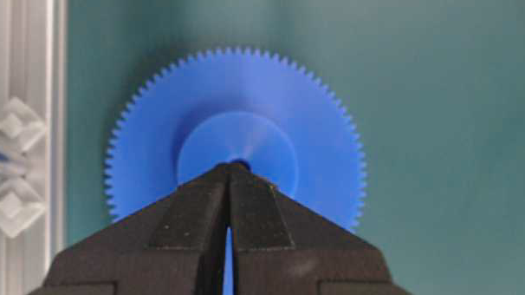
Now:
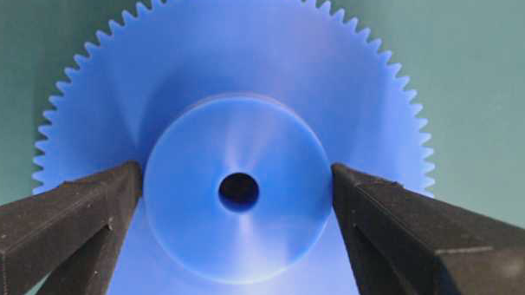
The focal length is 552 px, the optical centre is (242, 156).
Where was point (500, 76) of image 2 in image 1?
[404, 113]
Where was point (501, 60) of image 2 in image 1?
[401, 103]
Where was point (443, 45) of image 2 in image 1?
[363, 100]
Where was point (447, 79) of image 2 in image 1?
[371, 120]
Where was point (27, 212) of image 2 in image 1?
on the gripper
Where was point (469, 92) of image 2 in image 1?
[387, 125]
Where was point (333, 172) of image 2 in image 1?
moved
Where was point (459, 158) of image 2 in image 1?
[393, 169]
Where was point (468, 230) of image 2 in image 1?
on the gripper
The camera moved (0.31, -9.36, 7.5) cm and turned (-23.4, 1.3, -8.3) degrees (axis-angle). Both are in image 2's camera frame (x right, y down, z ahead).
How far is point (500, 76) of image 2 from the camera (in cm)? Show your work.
In image 1: (404, 113)
Lens distortion: small
With the camera's turn undone = (404, 113) rotated by (23.4, -1.3, 8.3) degrees = (431, -106)
Disparity in y = -106 - 76 = -182 px
Pixels from centre = -106 - 156 = -262 px
Depth = (focal length × move down - pixels from centre × move ahead) / disparity = (552 × (-9.36) - (-262) × 7.5) / (-182) = (-5166.72 - (-1965)) / (-182) = -3201.72 / (-182) = 17.6 cm
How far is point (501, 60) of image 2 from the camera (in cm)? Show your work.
In image 1: (401, 103)
Lens distortion: small
With the camera's turn undone = (401, 103) rotated by (23.4, -1.3, 8.3) degrees = (431, -119)
Disparity in y = -119 - 60 = -179 px
Pixels from centre = -119 - 156 = -275 px
Depth = (focal length × move down - pixels from centre × move ahead) / disparity = (552 × (-9.36) - (-275) × 7.5) / (-179) = (-5166.72 - (-2062.5)) / (-179) = -3104.22 / (-179) = 17.3 cm
